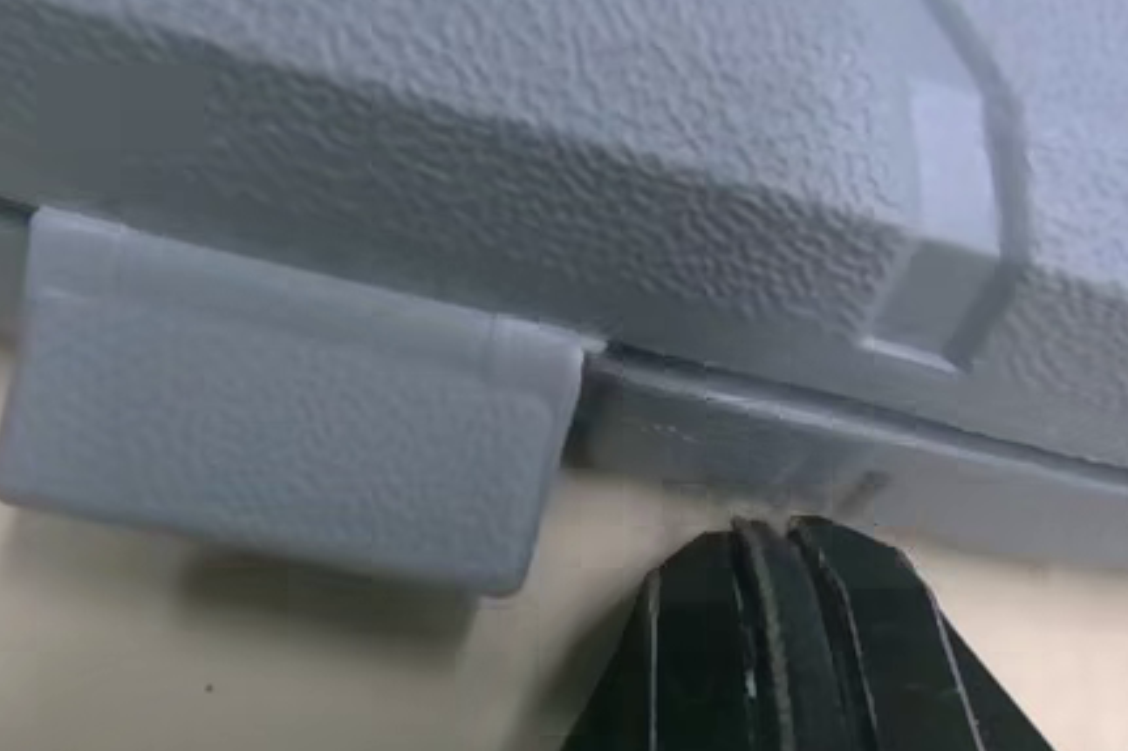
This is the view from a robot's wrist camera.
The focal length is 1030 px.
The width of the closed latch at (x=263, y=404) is 0.019 m.
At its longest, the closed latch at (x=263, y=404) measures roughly 0.036 m.
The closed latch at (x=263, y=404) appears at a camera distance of 0.070 m.
